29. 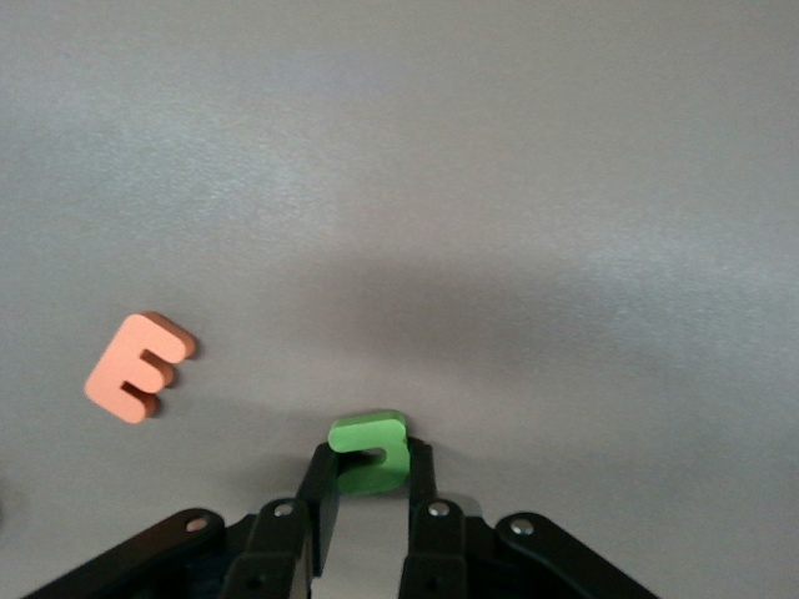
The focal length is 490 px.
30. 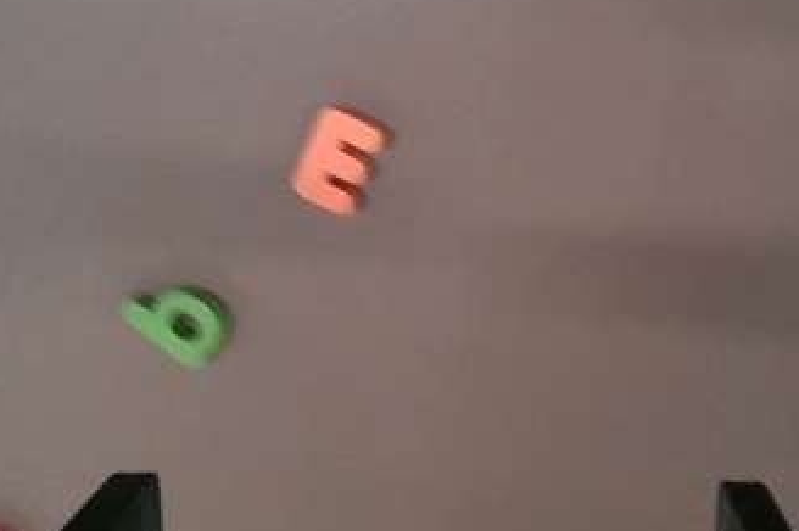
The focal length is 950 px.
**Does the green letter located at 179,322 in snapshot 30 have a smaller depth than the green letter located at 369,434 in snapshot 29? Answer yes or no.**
No

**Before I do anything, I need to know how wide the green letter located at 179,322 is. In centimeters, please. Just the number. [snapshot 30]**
3.1

